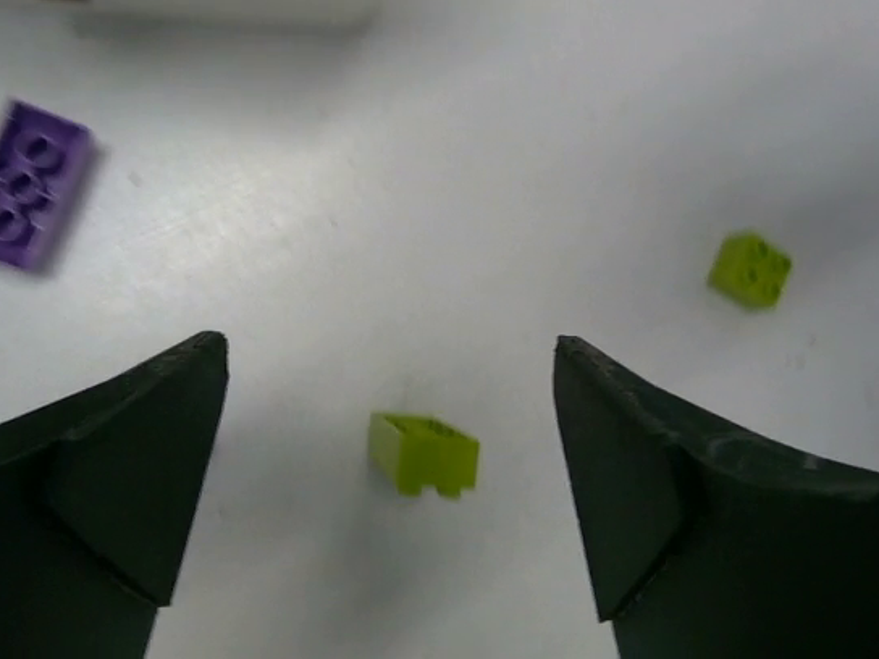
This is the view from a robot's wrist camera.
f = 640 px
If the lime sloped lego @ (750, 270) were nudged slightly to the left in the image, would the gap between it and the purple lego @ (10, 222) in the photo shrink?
Yes.
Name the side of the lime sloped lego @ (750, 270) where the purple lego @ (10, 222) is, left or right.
Left.
